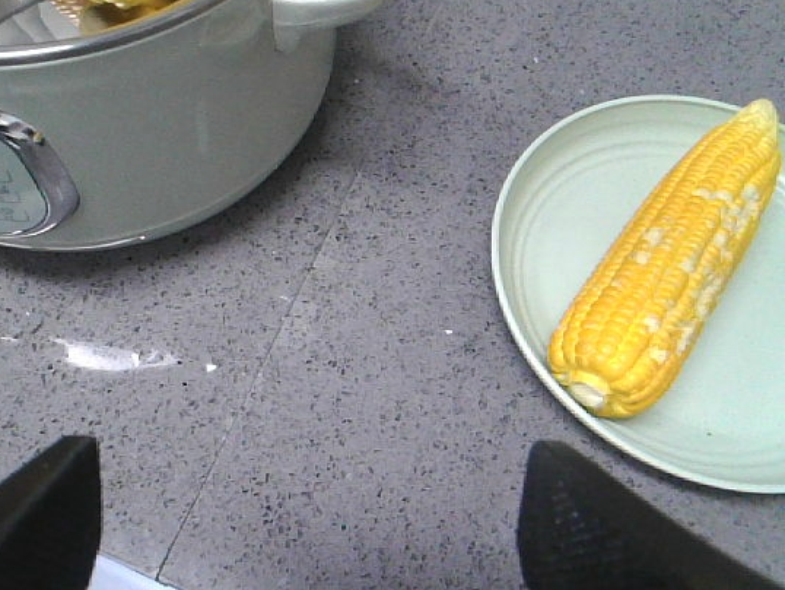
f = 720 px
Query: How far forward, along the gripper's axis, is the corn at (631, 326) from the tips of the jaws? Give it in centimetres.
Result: 16.0
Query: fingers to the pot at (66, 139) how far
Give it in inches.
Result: 7.3
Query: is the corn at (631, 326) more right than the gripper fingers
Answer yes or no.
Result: yes
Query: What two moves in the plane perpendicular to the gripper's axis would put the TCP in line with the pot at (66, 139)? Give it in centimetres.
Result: left by 8.9; up by 3.7
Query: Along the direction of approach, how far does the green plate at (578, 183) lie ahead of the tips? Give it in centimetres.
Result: 25.6
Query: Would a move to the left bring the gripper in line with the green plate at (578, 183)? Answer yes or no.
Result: no
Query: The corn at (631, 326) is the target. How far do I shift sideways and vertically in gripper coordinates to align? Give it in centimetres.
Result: right by 12.1; down by 3.6
